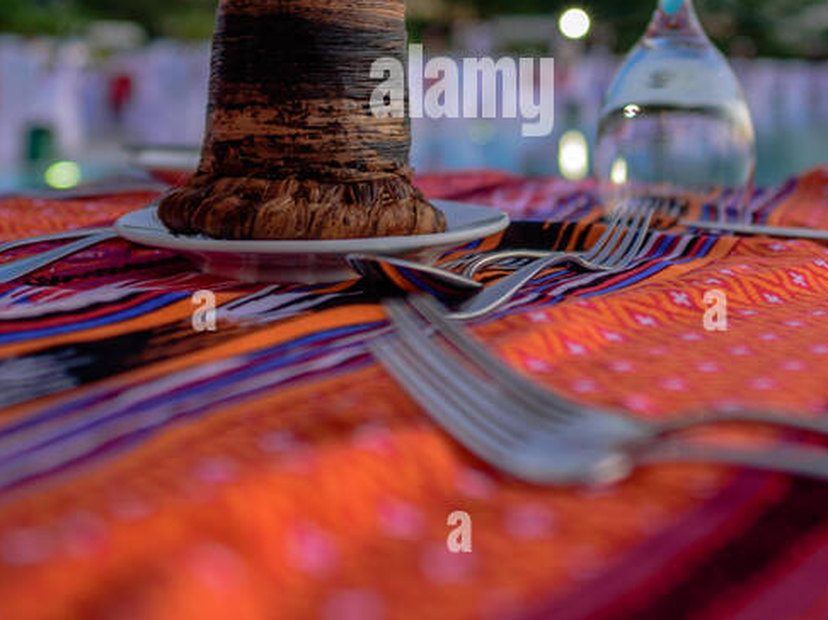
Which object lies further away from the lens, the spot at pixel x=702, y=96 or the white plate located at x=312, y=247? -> The spot at pixel x=702, y=96
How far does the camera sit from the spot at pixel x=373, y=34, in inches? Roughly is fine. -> 20 in
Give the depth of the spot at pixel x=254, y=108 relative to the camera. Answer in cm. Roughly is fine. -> 49 cm
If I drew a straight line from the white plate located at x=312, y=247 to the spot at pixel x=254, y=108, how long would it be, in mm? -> 63 mm
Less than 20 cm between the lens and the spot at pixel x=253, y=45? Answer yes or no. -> No
